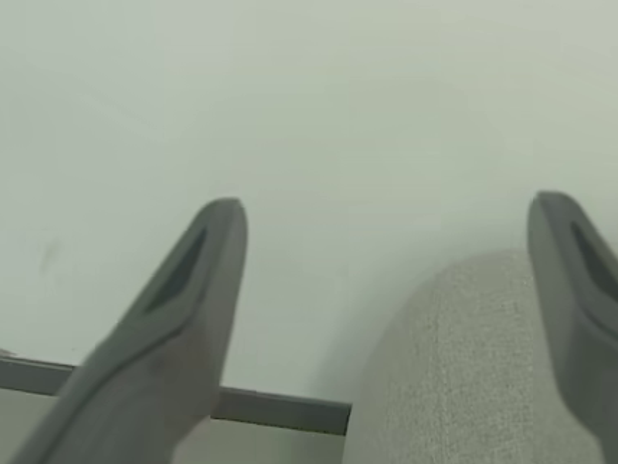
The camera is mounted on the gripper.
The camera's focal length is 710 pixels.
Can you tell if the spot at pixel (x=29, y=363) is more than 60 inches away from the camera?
no
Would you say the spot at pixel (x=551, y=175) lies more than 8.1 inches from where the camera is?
yes
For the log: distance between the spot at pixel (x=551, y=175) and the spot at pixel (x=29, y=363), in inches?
Roughly 19.4 inches.
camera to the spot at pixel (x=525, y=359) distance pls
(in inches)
13.4 inches from the camera.
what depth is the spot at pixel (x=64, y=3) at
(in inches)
Maybe 17.7 inches.
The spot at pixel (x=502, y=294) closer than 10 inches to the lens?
no
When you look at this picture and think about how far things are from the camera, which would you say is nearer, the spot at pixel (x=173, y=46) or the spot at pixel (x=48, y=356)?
The spot at pixel (x=173, y=46) is closest.
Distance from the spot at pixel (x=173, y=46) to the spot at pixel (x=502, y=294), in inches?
Around 10.1 inches, point to point.
